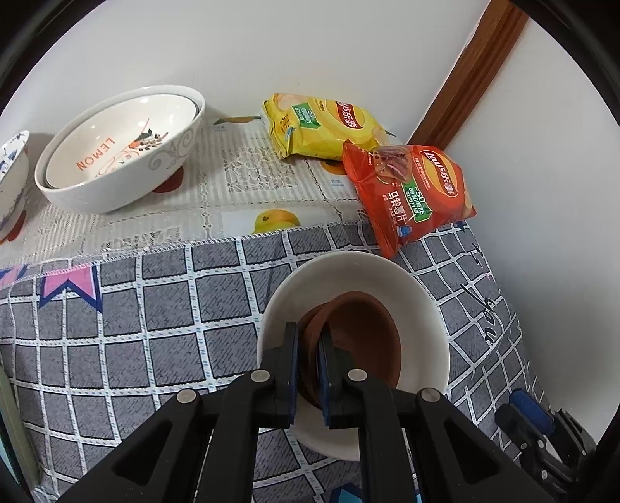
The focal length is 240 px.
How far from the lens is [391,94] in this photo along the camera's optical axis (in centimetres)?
33.1

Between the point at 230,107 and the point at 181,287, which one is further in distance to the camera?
the point at 230,107

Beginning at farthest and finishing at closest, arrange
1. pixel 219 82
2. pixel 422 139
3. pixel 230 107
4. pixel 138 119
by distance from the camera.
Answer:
pixel 422 139, pixel 230 107, pixel 219 82, pixel 138 119

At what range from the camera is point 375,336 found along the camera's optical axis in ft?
0.44

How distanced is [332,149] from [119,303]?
0.865 ft

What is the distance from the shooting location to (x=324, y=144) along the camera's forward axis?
0.24 metres

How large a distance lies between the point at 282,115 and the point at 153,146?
156 mm

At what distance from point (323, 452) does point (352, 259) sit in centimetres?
11.2

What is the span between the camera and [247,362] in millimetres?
151

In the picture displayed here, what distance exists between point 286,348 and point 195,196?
180mm

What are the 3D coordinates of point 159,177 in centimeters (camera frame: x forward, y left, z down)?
(16.2, 12.3, -7.7)

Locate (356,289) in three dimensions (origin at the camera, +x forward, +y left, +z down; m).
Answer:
(0.158, -0.034, 0.014)

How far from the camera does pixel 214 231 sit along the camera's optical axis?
7.25 inches

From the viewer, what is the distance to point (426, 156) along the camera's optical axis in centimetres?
23.7

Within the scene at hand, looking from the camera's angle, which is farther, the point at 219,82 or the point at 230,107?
the point at 230,107

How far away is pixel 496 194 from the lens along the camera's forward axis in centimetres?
33.7

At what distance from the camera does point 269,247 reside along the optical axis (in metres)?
0.19

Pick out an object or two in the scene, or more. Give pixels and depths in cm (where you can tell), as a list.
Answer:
- red chip bag (411, 189): 21.1 cm
- blue-patterned bowl (11, 174)
- brown dish (360, 337): 13.6 cm
- white bowl (426, 309): 14.7 cm
- yellow chip bag (325, 124): 24.1 cm
